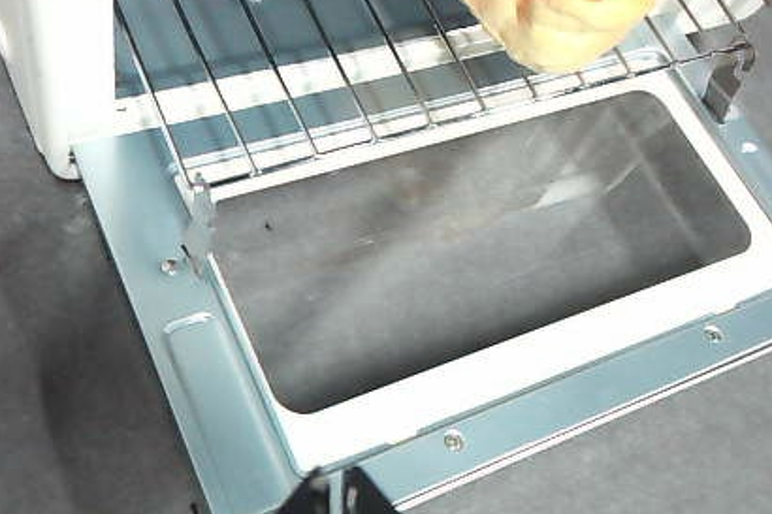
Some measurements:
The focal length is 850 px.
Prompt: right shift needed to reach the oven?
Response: yes

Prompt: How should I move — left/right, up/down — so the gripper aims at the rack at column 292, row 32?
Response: 20 millimeters left, 46 millimeters up

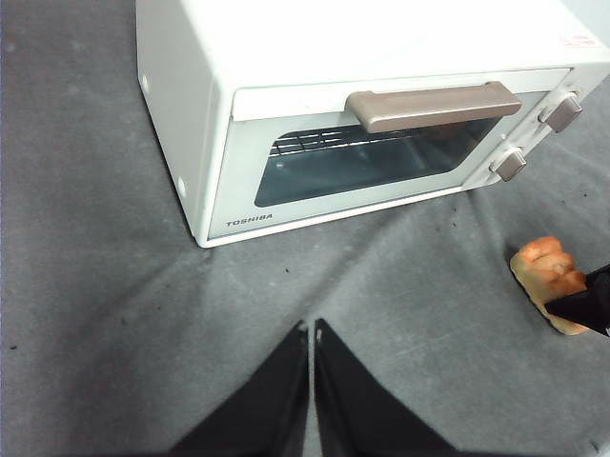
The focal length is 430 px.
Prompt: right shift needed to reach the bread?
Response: yes

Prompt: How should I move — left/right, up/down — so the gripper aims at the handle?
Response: 67 millimeters right, 47 millimeters up

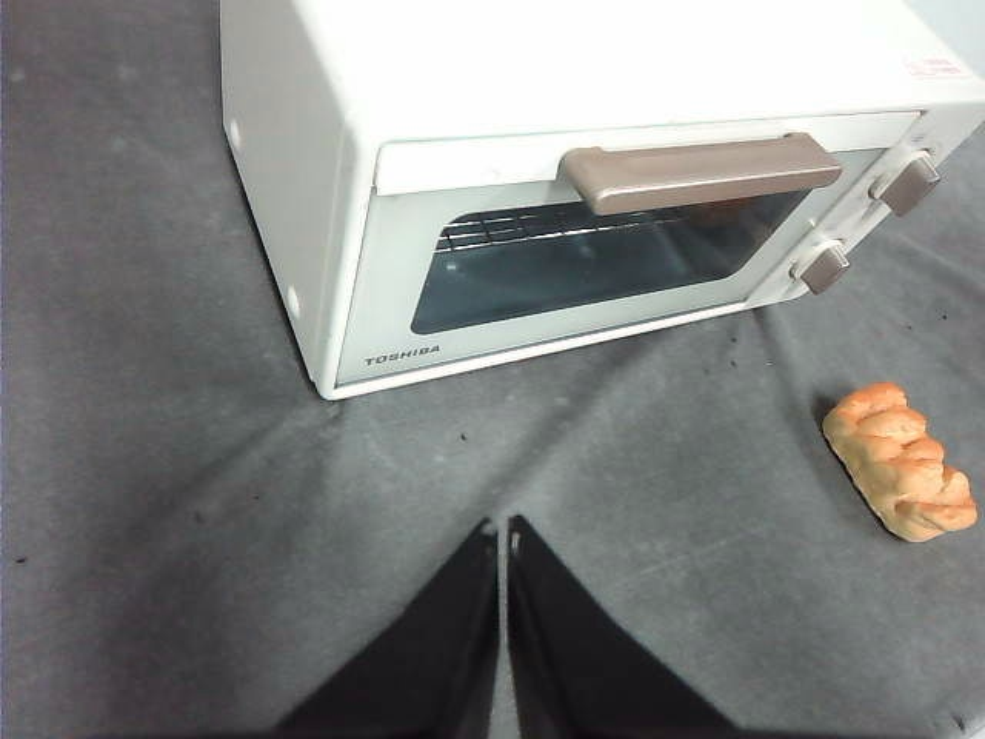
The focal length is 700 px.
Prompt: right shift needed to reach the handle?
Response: yes

